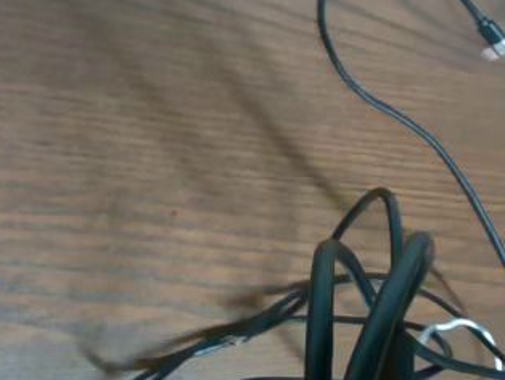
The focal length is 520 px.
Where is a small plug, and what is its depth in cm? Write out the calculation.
Pixel: (497, 44)
Edges: (481, 18), (501, 57)
Size in pixels = √((501 - 481)² + (57 - 18)²) = 44 px
Physical size ≈ 3.5 cm
Depth = focal length × physical size / size in pixels = 520 × 3.5 / 44 = 41.4 cm
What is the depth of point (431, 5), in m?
0.405
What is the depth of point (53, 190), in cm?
28.9
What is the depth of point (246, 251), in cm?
33.4
